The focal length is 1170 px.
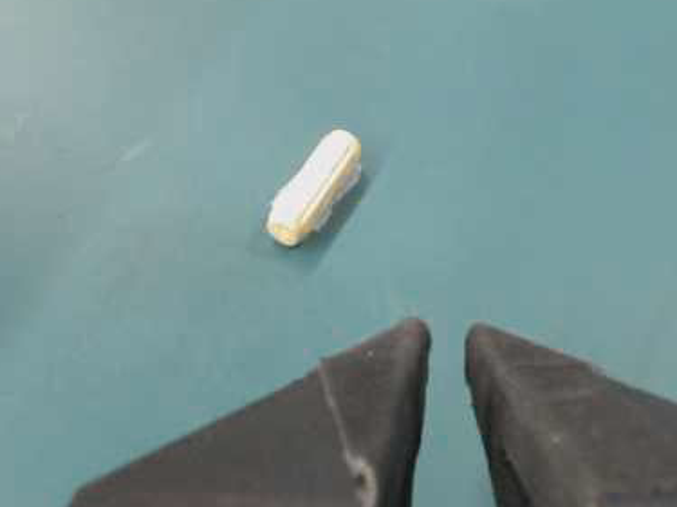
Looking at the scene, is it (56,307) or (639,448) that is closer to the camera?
(639,448)

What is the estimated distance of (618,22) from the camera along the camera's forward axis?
24.4 centimetres

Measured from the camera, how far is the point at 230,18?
0.771 ft

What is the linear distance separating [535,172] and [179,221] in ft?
0.220

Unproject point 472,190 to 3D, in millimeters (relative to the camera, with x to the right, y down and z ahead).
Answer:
(25, -12, 219)

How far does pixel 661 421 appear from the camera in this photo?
0.105 m

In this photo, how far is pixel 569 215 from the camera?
0.715ft

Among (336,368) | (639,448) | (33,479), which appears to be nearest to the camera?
(639,448)

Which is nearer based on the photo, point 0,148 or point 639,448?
point 639,448

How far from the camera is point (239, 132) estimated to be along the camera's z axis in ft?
0.725

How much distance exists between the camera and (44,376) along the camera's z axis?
0.193 metres

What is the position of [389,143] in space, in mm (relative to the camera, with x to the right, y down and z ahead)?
(10, -21, 223)

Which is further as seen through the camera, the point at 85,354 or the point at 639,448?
the point at 85,354

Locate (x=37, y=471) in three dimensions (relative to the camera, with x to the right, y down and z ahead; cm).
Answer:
(-4.7, 3.4, 18.5)

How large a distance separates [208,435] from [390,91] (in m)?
0.134

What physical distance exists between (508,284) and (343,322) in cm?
3.1

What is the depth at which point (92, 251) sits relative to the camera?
0.674ft

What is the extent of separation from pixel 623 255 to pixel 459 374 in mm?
41

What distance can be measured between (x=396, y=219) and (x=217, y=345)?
41 millimetres

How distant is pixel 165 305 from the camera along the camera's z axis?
202 millimetres

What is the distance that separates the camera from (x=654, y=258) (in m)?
0.214

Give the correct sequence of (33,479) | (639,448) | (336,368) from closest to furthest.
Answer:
1. (639,448)
2. (336,368)
3. (33,479)

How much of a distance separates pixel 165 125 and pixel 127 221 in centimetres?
2.2
